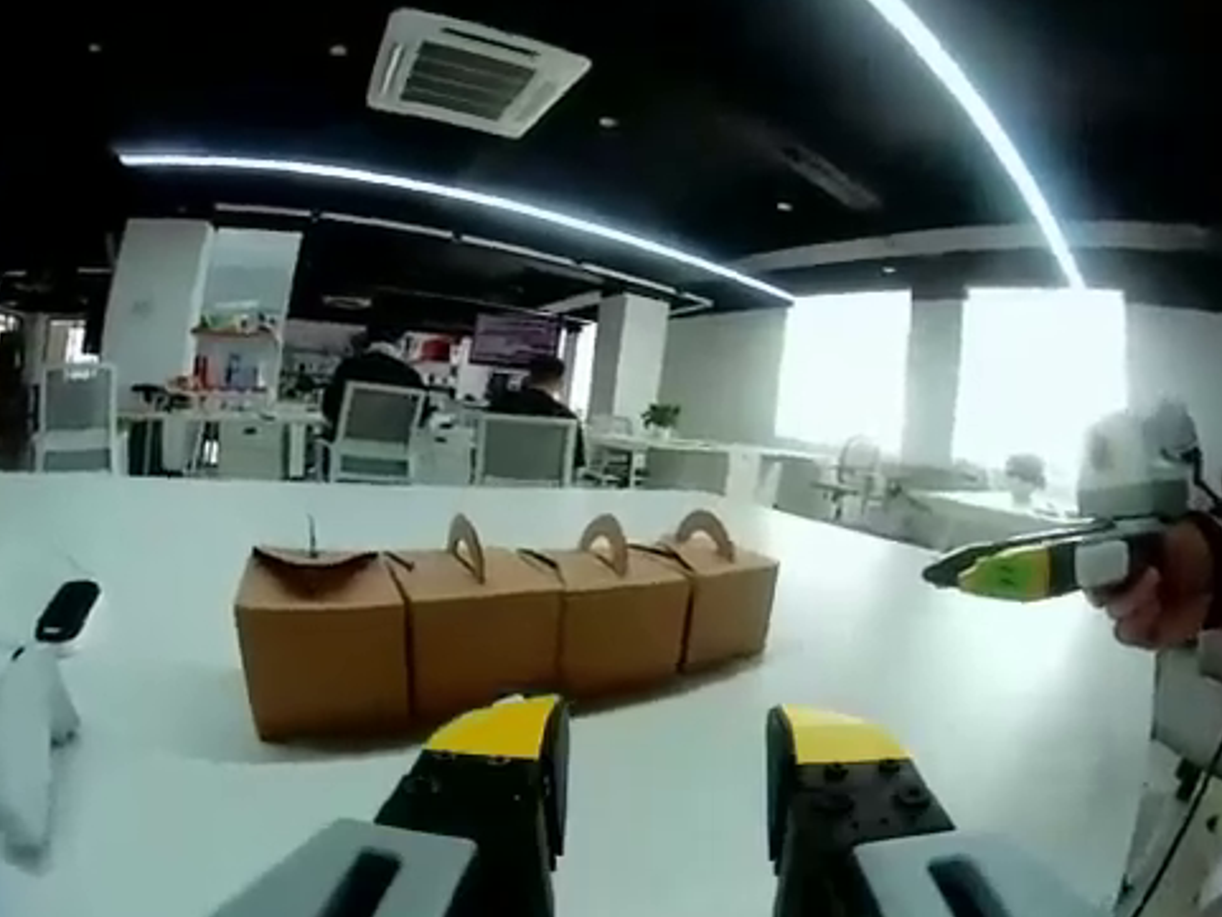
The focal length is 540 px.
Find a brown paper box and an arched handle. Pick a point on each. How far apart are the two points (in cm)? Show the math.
Brown paper box: at (623, 623), depth ≈ 34.9 cm
Arched handle: at (605, 532), depth ≈ 39.3 cm
Gap in the image plane ≈ 5.9 cm
Depth gap = 39.3 − 34.9 = 4.4 cm
Distance = √(gap in the image plane² + depth gap²) = √(5.9² + 4.4²) = 7.4 cm
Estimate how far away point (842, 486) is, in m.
4.507
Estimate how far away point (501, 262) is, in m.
5.338
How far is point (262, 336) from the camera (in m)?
2.972
